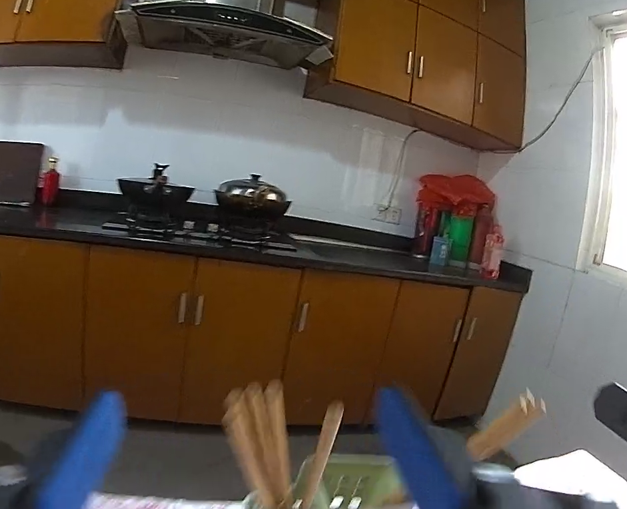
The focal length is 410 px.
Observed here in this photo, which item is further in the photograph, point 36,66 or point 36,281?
point 36,66

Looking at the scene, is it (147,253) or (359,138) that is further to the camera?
(359,138)

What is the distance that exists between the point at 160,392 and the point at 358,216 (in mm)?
1305

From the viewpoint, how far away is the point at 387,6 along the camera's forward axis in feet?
5.275

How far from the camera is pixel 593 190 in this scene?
60.99 inches

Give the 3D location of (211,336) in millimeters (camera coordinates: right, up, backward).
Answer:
(-360, -290, -1404)

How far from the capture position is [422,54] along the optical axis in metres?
1.699

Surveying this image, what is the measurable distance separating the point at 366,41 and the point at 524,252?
1.262 m

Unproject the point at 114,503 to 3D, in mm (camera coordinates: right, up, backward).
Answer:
(-207, -268, -342)

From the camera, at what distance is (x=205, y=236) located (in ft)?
4.753

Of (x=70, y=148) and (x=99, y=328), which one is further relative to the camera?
(x=70, y=148)

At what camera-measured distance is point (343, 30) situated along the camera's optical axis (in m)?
1.566

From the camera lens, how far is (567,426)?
4.727ft

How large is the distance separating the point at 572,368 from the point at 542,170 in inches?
37.75

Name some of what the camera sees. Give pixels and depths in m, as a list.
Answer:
- counter (53, 225): 1.209 m

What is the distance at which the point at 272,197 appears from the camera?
160.0 centimetres

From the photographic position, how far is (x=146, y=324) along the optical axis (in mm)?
1319

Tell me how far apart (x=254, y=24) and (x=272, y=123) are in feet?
1.928
